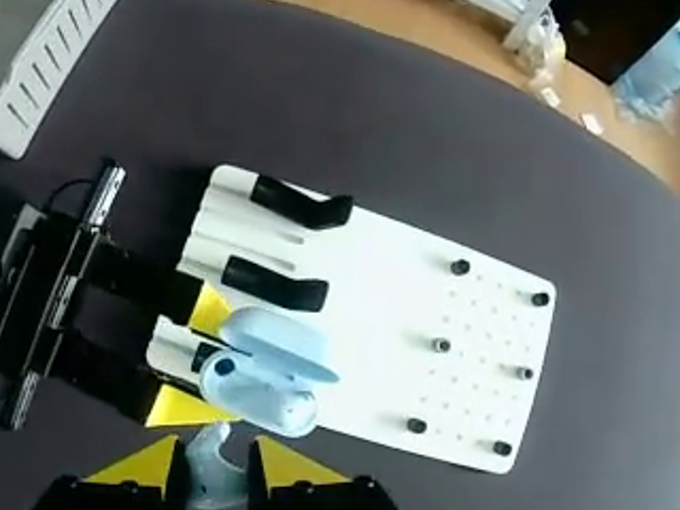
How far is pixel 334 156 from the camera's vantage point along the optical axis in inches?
13.89

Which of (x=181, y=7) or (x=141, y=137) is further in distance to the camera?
(x=181, y=7)

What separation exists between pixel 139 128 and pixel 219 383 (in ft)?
0.839

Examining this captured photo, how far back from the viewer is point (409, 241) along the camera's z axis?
1.115ft

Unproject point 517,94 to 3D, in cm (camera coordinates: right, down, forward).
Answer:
(18.4, -15.8, 40.7)

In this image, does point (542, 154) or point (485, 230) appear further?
point (542, 154)

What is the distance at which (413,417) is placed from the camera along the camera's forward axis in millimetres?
311

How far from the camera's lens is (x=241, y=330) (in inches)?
6.02

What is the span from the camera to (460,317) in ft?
1.098

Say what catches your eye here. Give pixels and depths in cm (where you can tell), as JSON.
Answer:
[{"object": "small pale earbud", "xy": [213, 479]}, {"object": "case", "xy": [270, 370], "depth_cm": 16.6}]

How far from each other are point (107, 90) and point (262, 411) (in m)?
0.317

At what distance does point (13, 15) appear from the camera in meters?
0.336

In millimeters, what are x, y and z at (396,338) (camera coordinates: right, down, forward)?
(42, 60, 321)

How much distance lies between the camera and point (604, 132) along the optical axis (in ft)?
4.617

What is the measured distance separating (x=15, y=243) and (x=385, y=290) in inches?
9.62

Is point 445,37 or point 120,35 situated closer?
point 120,35

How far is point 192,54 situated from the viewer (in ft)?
1.162

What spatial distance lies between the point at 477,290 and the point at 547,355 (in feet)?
0.300
